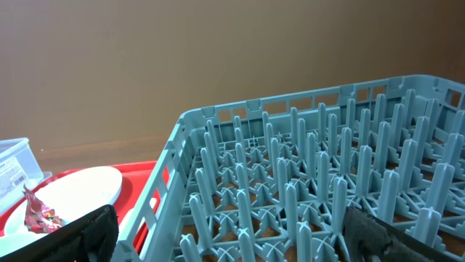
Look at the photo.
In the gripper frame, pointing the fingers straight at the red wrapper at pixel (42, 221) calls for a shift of 283 mm to the left and 198 mm down.
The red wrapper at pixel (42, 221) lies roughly 393 mm from the fingertips.
